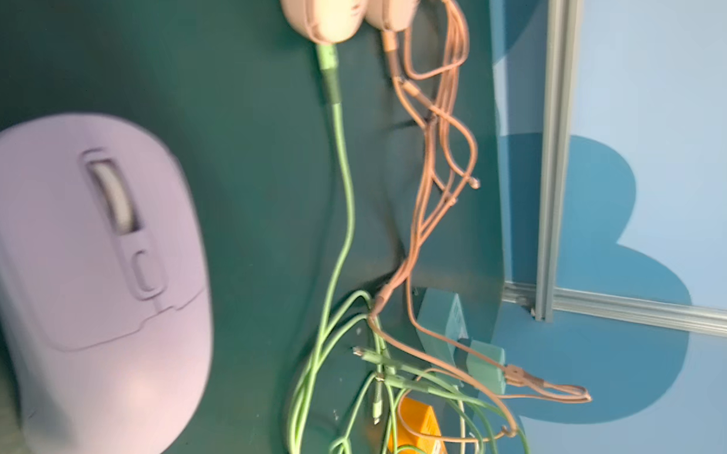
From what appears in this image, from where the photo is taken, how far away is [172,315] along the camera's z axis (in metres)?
0.10

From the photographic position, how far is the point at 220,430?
0.568 ft

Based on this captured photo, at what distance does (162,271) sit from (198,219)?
0.06m

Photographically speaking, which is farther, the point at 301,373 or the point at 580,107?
the point at 580,107

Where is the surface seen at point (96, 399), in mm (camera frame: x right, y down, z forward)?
(-70, 43, 89)

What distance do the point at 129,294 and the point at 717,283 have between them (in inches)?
37.98

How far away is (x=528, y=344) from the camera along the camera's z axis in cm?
88.4

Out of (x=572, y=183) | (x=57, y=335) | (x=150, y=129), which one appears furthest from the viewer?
(x=572, y=183)

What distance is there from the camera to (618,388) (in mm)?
808

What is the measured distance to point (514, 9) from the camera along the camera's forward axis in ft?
1.79

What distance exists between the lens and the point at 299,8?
17.6 cm

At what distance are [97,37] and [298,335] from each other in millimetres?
168

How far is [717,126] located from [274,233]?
665 millimetres

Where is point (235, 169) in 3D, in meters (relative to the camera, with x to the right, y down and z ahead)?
(-0.058, -0.023, 0.171)

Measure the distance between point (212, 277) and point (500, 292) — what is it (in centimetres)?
78.3

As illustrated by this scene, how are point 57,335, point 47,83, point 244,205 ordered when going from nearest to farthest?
point 57,335, point 47,83, point 244,205

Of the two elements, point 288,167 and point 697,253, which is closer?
point 288,167

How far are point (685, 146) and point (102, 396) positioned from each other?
2.522 feet

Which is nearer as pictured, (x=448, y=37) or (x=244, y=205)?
(x=244, y=205)

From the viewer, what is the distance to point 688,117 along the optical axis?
630mm

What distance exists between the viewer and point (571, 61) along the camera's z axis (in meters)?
0.55

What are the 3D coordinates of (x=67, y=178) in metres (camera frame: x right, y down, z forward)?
(-0.074, -0.012, 0.086)

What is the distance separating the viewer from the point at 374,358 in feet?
1.03
